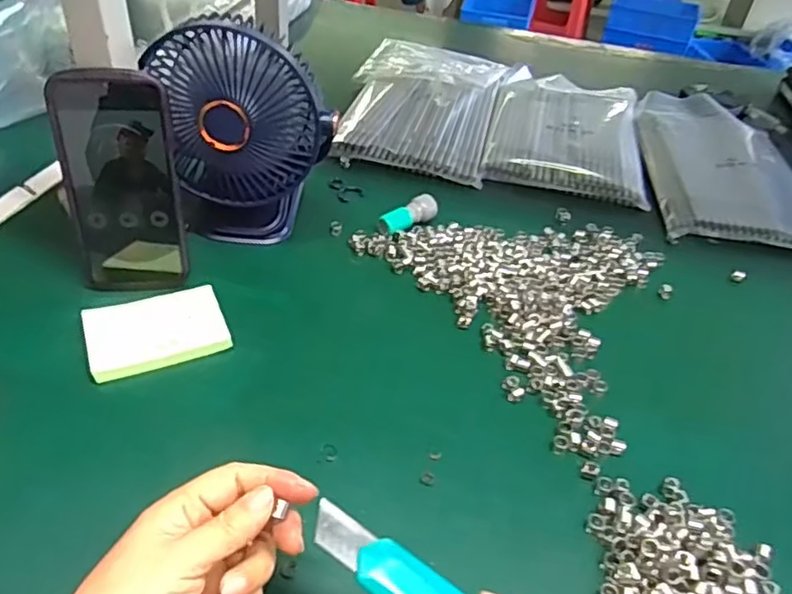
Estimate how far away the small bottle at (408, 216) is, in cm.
60.3
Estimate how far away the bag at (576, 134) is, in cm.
79.8
